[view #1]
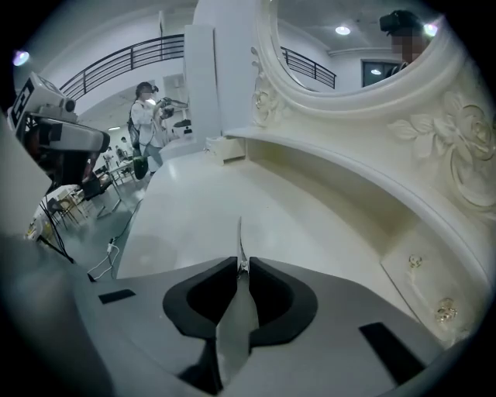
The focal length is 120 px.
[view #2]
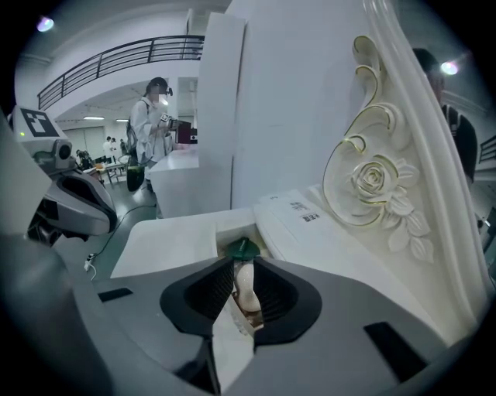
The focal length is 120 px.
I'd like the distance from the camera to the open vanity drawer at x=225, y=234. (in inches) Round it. Estimated at 7 inches.
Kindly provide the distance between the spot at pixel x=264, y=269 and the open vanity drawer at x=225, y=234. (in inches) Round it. Looks like 4 inches.
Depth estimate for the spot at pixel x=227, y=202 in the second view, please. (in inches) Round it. Somewhere near 39 inches.
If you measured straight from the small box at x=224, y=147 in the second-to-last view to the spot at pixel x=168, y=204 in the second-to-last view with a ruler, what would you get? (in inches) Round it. Around 9 inches, point to point.
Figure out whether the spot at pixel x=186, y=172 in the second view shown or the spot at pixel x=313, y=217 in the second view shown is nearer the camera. That would be the spot at pixel x=313, y=217 in the second view shown.
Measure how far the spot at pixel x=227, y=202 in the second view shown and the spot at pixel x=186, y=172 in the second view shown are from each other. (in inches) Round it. It's about 16 inches.
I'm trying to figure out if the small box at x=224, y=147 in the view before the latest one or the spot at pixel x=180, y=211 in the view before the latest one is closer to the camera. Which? The spot at pixel x=180, y=211 in the view before the latest one is nearer the lens.
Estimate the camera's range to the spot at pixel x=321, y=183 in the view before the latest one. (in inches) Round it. Maybe 9 inches.
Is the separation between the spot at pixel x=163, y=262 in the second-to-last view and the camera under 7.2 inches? Yes
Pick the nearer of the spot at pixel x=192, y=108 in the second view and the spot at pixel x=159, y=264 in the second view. The closer one is the spot at pixel x=159, y=264 in the second view.
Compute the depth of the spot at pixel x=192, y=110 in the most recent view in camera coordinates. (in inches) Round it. About 95 inches.
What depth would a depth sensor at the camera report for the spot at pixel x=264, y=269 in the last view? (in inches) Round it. 3 inches.
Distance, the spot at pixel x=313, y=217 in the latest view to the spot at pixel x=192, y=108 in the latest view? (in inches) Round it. About 141 inches.
